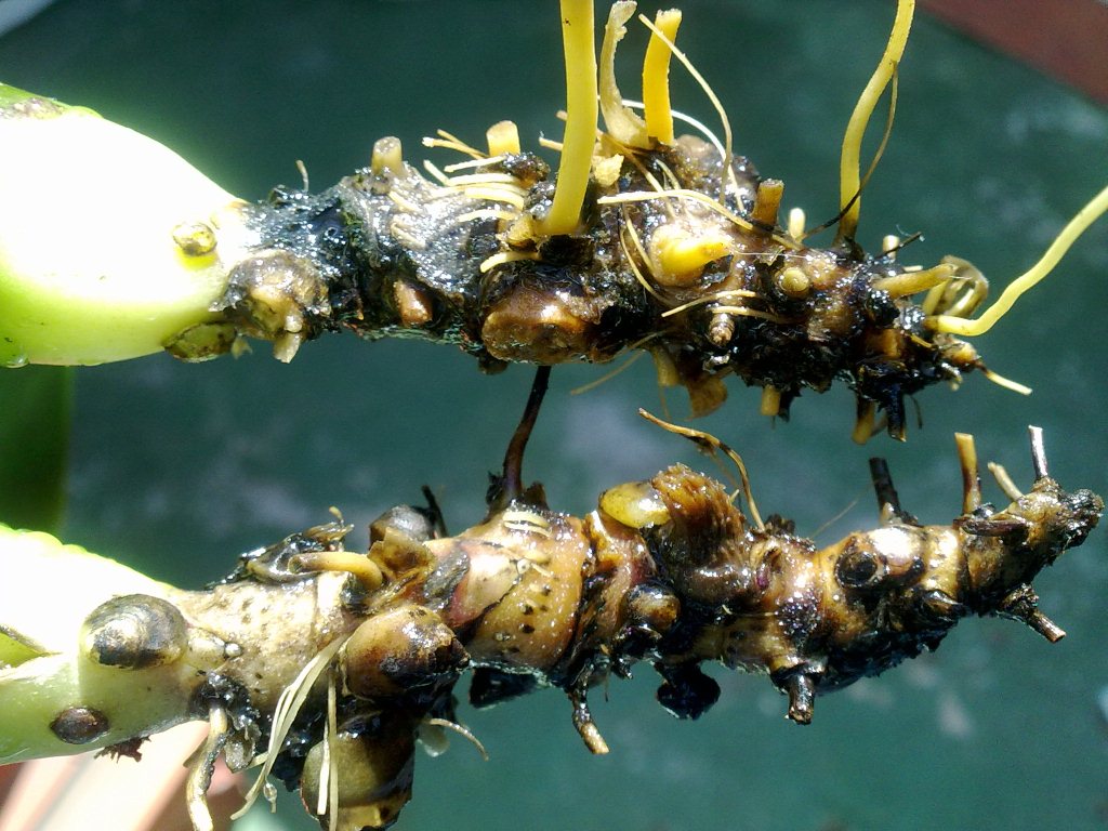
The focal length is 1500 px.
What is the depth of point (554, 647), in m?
0.228
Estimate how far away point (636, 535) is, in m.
0.231
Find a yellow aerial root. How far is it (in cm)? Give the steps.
Location: (659, 77)
Endpoints: (656, 137), (663, 11)
Size in the image = √((663 − 656)² + (137 − 11)²) = 126 px
Actual size ≈ 1.9 cm
Depth = focal length × actual size / size in the image = 1500 × 1.9 / 126 = 22.6 cm
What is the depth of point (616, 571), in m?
0.228
